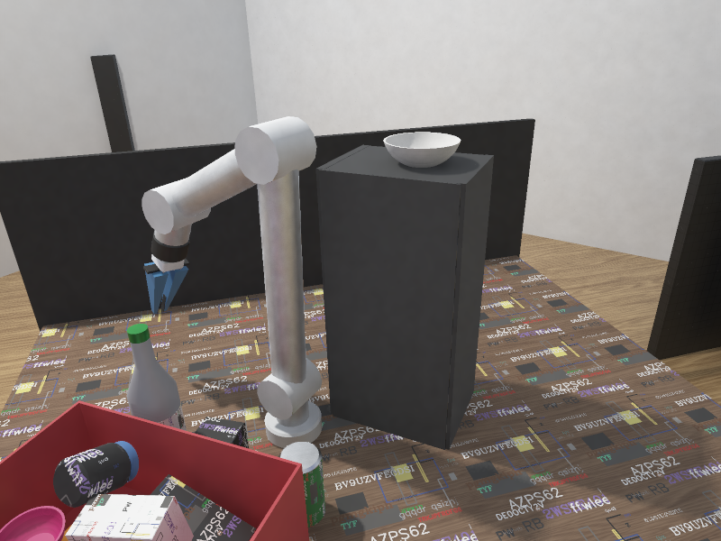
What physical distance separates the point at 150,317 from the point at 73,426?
600mm

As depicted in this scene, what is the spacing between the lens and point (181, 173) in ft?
4.41

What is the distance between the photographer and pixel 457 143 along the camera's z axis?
823mm

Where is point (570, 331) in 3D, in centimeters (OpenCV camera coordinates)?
(52.1, 15.1, 132.4)

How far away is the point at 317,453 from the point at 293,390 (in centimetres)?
15.6

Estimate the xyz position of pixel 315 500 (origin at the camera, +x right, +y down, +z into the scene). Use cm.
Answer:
(-6.8, 35.1, 81.6)

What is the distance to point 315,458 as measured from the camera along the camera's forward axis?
31.57 inches

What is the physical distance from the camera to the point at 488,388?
3.716 ft

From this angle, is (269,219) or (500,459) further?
(500,459)

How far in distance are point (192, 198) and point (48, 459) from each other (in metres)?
0.46

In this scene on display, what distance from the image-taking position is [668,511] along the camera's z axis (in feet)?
2.78

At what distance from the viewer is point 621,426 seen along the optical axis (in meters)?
1.02

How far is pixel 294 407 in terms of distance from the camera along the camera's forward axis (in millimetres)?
939

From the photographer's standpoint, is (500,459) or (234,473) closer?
(234,473)

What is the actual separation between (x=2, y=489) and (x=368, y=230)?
643 mm

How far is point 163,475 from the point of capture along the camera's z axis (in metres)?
0.86

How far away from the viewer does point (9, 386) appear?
2169 mm

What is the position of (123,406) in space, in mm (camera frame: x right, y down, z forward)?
(-492, 281, 1108)

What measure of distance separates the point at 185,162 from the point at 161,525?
3.011ft

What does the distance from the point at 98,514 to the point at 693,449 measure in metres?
0.97

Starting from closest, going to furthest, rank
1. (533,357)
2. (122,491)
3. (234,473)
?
(234,473) < (122,491) < (533,357)

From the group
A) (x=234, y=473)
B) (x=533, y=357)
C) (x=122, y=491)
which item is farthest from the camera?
(x=533, y=357)

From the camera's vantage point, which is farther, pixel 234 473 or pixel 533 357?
pixel 533 357
